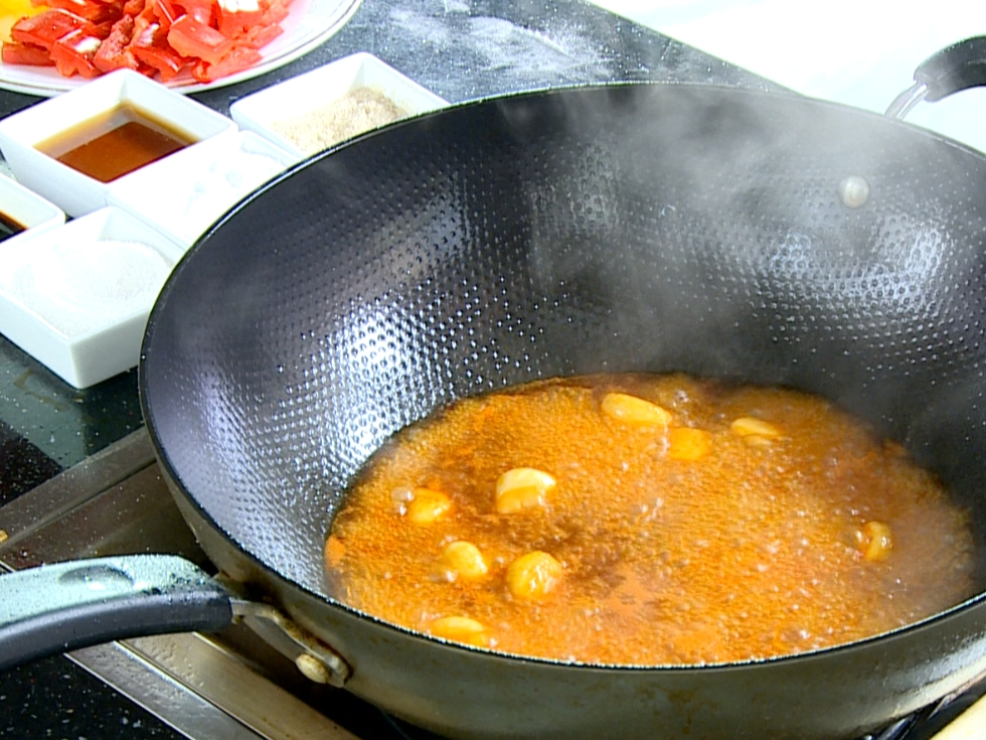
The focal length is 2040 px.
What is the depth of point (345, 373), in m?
0.744
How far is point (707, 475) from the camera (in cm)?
71.8
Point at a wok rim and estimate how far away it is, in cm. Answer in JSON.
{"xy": [670, 668], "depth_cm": 52.9}
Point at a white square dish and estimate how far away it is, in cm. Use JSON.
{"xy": [91, 124], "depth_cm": 90.8}
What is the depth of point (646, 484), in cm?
71.5
